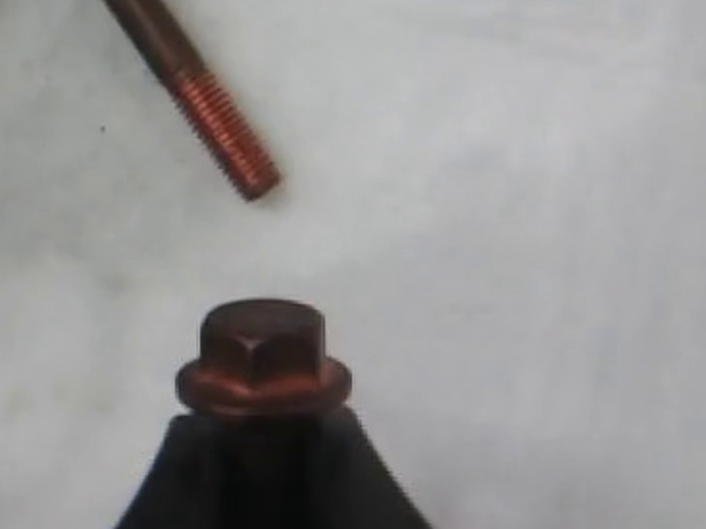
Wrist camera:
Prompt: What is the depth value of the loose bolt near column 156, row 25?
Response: The z-distance from the camera to the loose bolt near column 156, row 25 is 17.3 centimetres.

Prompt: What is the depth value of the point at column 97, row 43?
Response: The z-distance from the camera to the point at column 97, row 43 is 18.2 centimetres.

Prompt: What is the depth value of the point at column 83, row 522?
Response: The z-distance from the camera to the point at column 83, row 522 is 18.4 centimetres.

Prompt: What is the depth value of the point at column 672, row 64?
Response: The z-distance from the camera to the point at column 672, row 64 is 18.3 centimetres.

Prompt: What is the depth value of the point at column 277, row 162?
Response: The z-distance from the camera to the point at column 277, row 162 is 18.3 centimetres.

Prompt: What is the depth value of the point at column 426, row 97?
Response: The z-distance from the camera to the point at column 426, row 97 is 18.3 centimetres.

